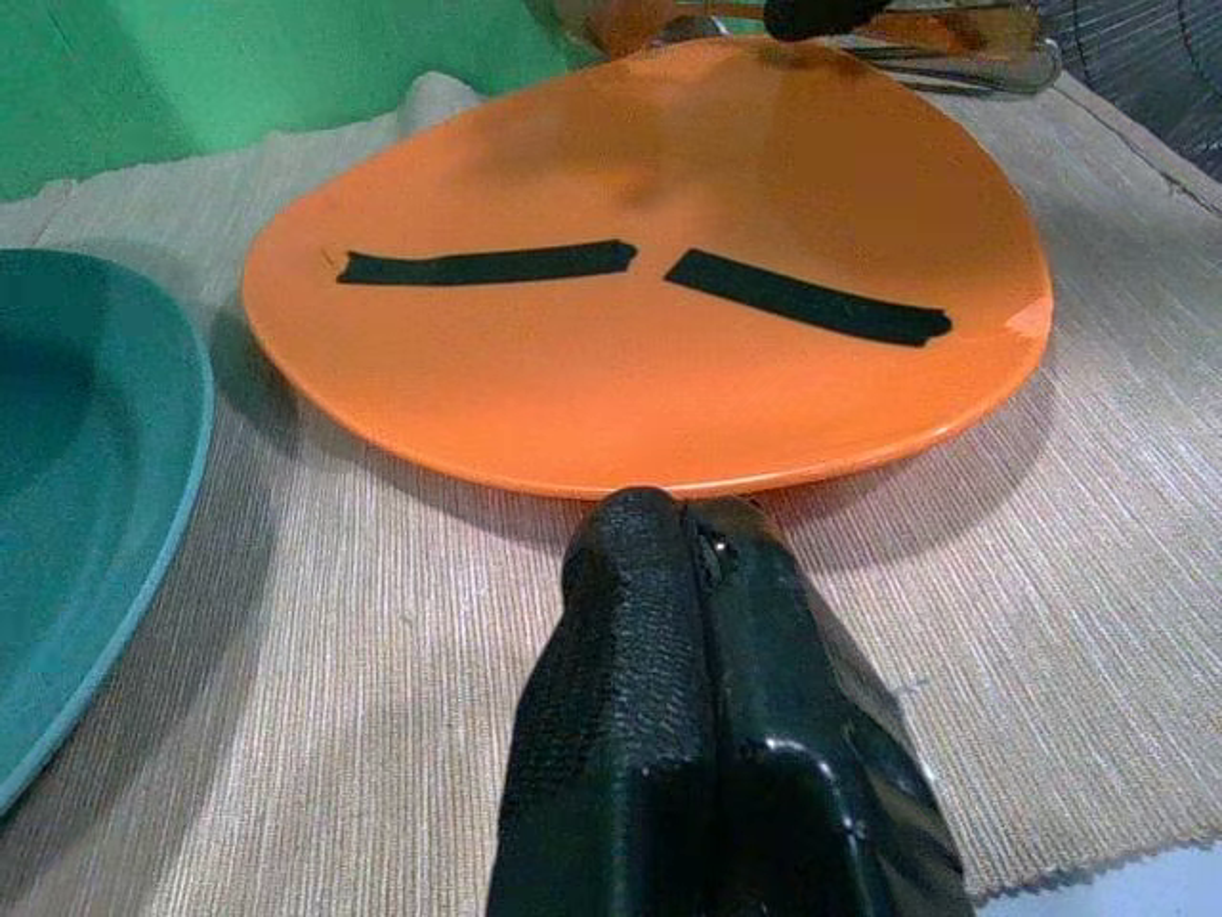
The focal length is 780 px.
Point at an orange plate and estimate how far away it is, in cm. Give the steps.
Pixel: (422, 354)
Edge pixels: (284, 371), (1018, 198)
Size in the image = sqrt((1018 - 284)^2 + (371 - 198)^2) = 754 px
Actual size: about 20.8 cm
Depth = focal length * actual size / size in the image = 780 * 20.8 / 754 = 21.5 cm
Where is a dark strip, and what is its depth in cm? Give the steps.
Pixel: (833, 310)
Edge pixels: (674, 267), (941, 334)
Size in the image = sqrt((941 - 674)^2 + (334 - 267)^2) = 275 px
Actual size: about 7.7 cm
Depth = focal length * actual size / size in the image = 780 * 7.7 / 275 = 21.8 cm
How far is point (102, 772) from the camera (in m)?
0.151
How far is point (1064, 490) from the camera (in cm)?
16.6
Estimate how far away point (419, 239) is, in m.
0.252
